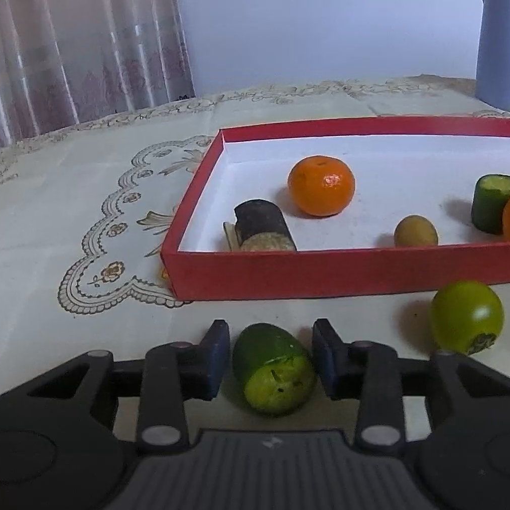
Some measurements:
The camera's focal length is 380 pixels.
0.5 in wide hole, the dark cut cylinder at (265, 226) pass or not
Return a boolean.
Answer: false
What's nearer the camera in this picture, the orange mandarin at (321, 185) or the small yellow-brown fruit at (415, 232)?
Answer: the small yellow-brown fruit
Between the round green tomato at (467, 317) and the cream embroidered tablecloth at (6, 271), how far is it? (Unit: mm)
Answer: roughly 304 mm
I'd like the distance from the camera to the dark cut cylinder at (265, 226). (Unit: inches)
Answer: roughly 7.5 in
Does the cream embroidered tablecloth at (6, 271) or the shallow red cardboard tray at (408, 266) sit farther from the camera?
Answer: the cream embroidered tablecloth
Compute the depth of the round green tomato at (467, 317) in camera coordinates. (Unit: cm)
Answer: roughly 13.8 cm
